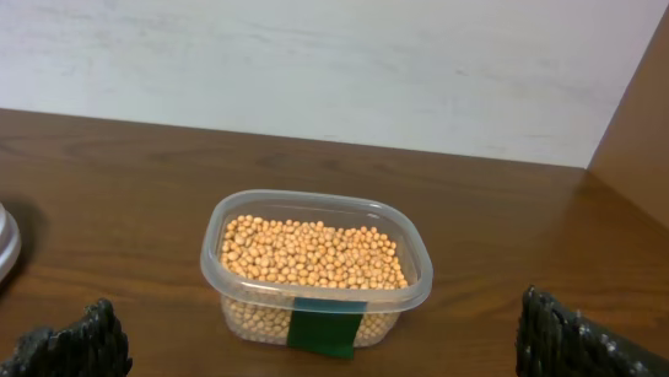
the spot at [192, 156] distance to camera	51.7 cm
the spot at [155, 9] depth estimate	50.7 cm
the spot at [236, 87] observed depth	57.0 cm
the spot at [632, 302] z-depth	40.6 cm
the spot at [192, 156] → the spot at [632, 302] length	51.9 cm
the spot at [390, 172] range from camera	57.2 cm
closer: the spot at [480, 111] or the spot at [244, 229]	The spot at [244, 229]
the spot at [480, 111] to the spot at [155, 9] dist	49.2 cm
